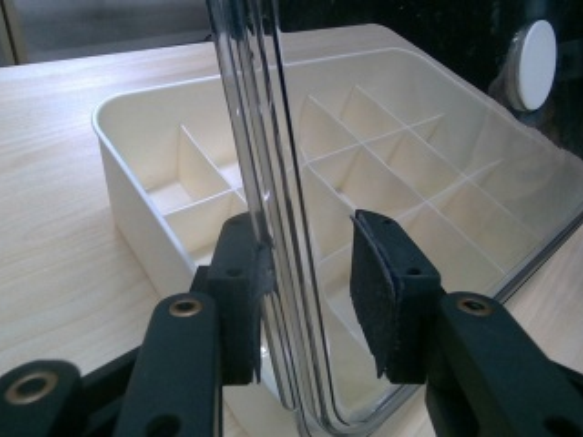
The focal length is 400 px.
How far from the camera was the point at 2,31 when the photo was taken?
116.6cm

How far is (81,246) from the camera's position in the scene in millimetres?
229

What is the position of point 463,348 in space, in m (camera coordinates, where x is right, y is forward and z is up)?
(0.027, 0.063, -0.020)

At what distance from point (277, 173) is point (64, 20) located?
1.776m

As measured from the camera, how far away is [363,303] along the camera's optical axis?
94 millimetres

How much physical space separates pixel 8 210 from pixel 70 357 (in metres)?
0.105

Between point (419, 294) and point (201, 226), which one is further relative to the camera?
point (201, 226)

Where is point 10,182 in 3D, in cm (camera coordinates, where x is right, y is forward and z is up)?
(-18.1, 24.3, 2.3)

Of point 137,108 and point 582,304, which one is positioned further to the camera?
point 582,304

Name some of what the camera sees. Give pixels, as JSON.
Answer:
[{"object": "white round knob", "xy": [536, 64]}]

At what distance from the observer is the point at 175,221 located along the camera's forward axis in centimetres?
21.2

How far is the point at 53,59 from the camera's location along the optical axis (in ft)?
4.250

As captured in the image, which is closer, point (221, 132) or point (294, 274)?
point (294, 274)

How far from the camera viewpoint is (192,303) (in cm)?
7.2

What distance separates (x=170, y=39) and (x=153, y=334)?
1.752 m

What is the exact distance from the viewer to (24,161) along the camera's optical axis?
255 mm

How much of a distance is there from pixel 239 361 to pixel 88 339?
157 mm

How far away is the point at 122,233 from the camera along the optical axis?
9.38 inches
